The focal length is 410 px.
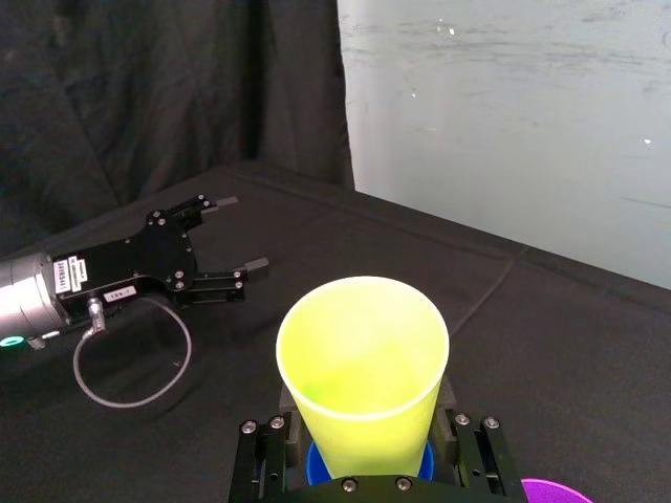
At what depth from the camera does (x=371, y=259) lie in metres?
0.492

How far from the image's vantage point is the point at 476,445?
0.144 meters

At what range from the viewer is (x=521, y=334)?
0.368m

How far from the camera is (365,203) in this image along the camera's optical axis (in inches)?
23.86

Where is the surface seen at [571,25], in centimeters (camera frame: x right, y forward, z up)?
(32.2, 56.6, 32.2)

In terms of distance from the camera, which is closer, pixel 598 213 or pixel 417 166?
pixel 598 213

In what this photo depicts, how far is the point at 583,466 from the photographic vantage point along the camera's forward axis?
0.271m

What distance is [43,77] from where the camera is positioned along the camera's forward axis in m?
0.576

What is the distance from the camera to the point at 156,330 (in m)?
0.430

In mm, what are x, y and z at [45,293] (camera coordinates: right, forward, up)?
(-201, 279, -24)

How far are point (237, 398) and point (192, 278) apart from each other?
115 mm

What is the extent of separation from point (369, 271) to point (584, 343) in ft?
0.723

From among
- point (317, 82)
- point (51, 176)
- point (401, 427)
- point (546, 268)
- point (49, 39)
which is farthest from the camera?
point (317, 82)

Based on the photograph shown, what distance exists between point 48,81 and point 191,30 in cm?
22.9

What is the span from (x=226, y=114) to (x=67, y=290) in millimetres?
565

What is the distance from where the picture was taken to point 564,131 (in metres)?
0.638

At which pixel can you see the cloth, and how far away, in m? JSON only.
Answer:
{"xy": [242, 234], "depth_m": 0.578}

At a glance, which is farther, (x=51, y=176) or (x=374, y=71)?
(x=374, y=71)
